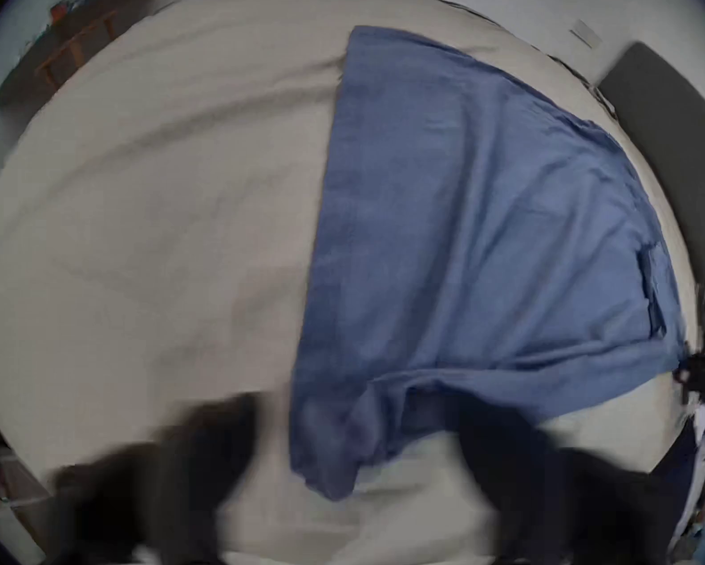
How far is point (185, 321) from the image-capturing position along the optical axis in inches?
4.44

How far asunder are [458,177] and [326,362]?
15.7 cm

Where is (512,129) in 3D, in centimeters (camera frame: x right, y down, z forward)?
(17.0, -16.4, 20.3)

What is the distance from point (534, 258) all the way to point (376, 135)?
0.161 meters

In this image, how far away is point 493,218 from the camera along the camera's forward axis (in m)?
0.170

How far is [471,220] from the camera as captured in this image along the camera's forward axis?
0.167 meters

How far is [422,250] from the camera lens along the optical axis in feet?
0.529

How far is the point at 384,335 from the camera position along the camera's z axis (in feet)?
0.476

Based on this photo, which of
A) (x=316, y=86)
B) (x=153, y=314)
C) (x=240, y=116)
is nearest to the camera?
(x=153, y=314)

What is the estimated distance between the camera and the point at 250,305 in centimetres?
12.2

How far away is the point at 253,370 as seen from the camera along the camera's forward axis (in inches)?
4.59

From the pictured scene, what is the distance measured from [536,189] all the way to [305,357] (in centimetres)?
23.8

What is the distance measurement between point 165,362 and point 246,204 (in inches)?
3.87

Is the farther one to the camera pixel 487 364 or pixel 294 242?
pixel 487 364

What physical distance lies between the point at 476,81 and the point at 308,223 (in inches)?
10.70

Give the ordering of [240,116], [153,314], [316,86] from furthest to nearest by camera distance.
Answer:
[316,86]
[240,116]
[153,314]

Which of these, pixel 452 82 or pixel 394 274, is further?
pixel 452 82

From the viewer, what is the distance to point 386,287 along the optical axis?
15.2cm

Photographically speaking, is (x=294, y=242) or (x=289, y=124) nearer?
(x=294, y=242)

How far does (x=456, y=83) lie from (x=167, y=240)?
301mm

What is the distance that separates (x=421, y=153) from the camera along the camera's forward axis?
6.65 inches

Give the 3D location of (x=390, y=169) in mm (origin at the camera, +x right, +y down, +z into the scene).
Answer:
(26, -80, 166)

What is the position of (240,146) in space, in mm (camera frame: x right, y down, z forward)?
(-76, -92, 145)
